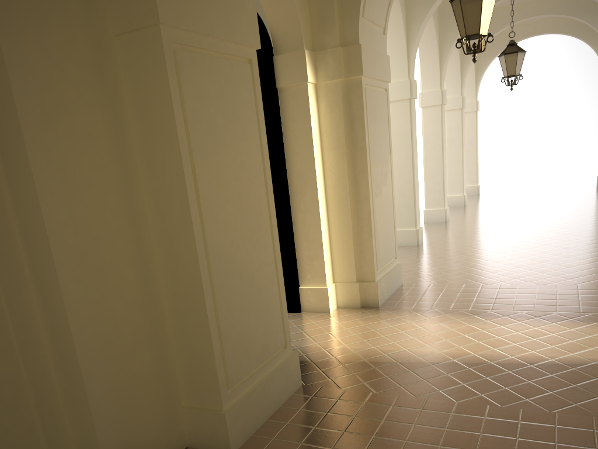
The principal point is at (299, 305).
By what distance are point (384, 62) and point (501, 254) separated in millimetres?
5039

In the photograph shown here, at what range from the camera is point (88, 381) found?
3.82 metres

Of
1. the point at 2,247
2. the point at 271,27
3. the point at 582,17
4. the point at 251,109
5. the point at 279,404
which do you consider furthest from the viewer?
the point at 582,17

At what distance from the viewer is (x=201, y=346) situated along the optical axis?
4.51 metres

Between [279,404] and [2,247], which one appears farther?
[279,404]

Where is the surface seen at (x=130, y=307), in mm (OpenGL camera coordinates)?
(-1376, -9, -4177)

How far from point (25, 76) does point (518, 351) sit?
5662mm

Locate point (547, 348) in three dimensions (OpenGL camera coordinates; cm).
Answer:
(301, -51, -619)

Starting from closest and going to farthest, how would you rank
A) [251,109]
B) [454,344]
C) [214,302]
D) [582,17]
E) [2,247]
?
[2,247] < [214,302] < [251,109] < [454,344] < [582,17]

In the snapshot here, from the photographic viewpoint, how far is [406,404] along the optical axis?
17.1ft

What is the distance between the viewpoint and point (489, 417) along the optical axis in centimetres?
483

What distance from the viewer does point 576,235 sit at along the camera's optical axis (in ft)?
40.4

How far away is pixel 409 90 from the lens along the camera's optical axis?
12176 millimetres

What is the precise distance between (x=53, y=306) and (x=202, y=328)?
1220 millimetres

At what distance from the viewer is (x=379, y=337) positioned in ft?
23.5

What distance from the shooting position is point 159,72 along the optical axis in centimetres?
387

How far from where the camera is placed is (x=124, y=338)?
4130 millimetres

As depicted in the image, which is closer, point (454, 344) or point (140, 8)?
point (140, 8)

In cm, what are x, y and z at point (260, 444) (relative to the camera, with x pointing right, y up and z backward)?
(-36, -130, -480)

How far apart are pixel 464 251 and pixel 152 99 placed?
9.41 meters

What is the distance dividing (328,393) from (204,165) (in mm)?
2786

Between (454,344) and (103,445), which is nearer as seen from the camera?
(103,445)

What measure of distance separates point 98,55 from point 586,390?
5.30 m
